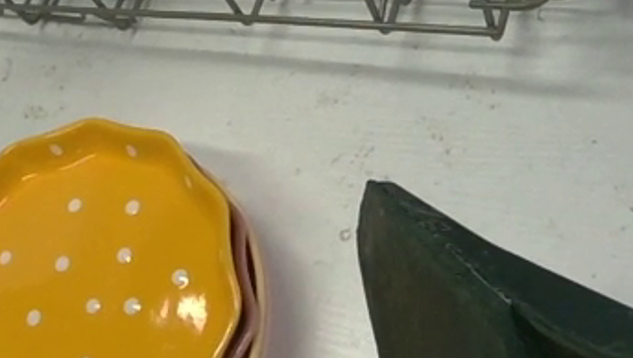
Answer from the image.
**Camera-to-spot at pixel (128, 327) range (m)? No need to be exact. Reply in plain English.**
Its depth is about 0.37 m.

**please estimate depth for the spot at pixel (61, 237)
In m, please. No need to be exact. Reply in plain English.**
Estimated at 0.41 m.

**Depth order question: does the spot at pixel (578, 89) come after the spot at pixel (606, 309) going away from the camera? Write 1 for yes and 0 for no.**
1

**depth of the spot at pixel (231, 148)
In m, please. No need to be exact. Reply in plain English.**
That's 0.46 m.

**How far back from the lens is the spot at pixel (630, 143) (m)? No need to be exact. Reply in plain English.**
The camera is 0.40 m from the spot at pixel (630, 143).

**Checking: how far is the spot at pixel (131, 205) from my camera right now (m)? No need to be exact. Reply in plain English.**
It's about 0.40 m away.

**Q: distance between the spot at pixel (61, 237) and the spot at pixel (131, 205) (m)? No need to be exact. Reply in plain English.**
Roughly 0.04 m in a straight line.

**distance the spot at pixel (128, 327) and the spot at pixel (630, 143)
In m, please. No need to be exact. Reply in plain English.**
That's roughly 0.25 m.

